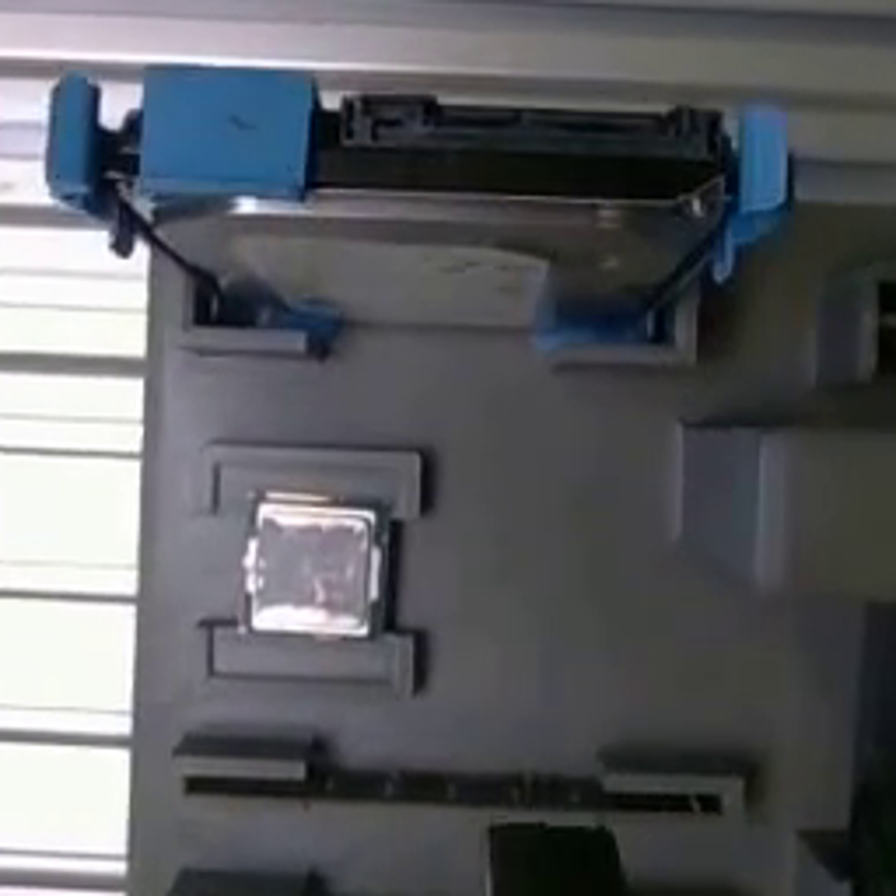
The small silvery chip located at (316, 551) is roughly 3.5 cm across.
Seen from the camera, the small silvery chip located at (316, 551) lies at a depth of 35.4 cm.
